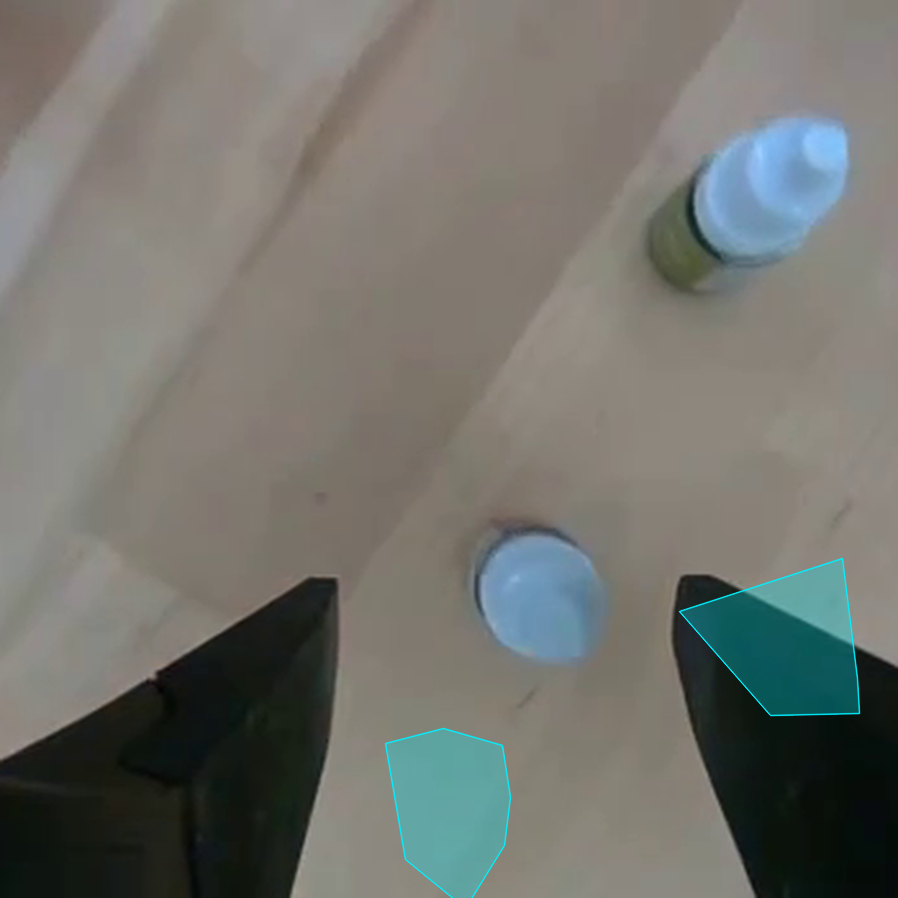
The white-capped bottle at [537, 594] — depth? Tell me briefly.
I'd estimate 121 millimetres.
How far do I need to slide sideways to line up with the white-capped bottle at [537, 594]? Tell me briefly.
Maybe 4 millimetres right.
